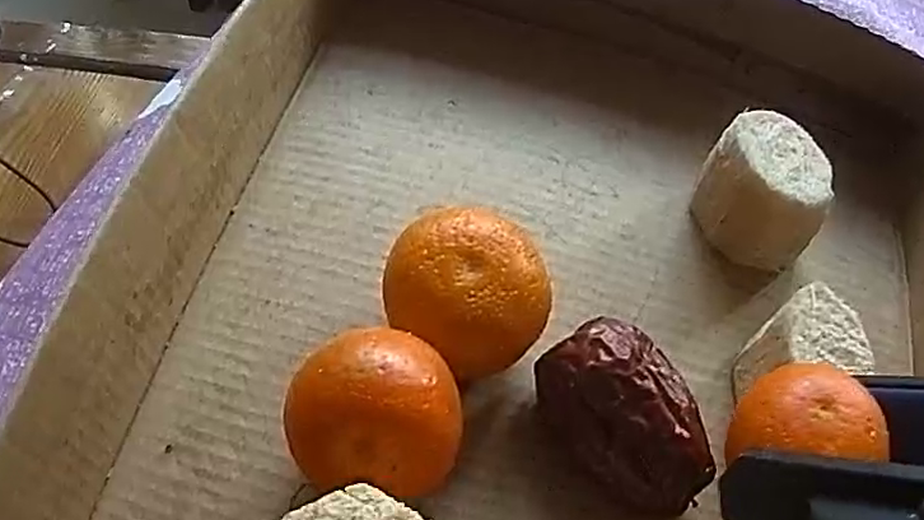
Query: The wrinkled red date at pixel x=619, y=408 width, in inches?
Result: 1.1
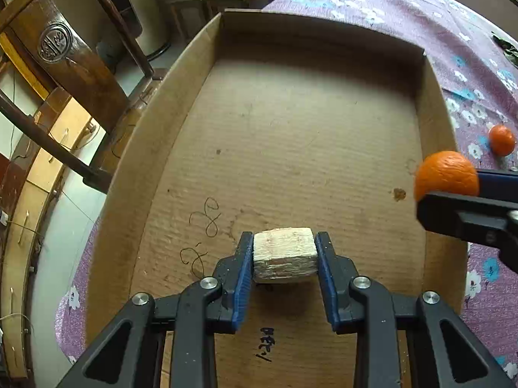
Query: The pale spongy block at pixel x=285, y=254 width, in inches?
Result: 1.2
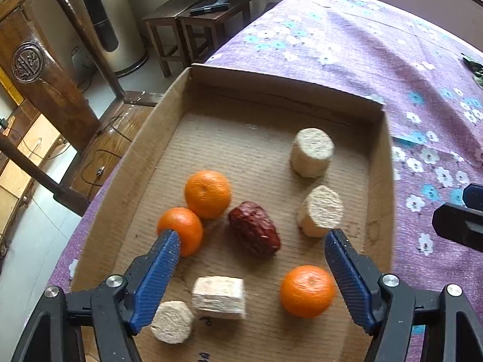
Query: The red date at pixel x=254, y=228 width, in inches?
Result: 1.0
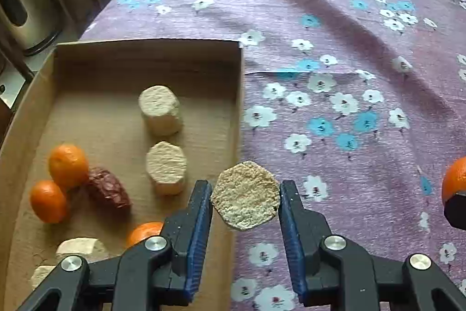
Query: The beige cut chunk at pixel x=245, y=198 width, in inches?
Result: 1.1
